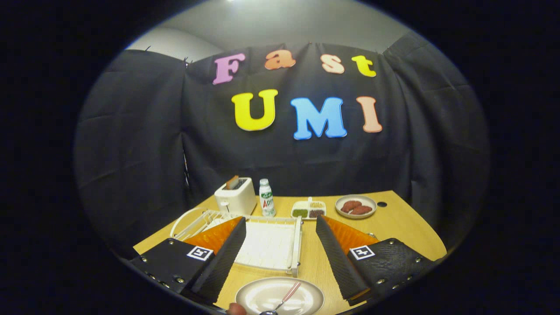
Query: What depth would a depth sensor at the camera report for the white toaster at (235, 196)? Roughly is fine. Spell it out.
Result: five hundred millimetres
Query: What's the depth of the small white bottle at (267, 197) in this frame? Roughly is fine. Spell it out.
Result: five hundred thirty-eight millimetres
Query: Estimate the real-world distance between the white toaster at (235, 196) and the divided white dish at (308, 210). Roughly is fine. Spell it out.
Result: three hundred ten millimetres
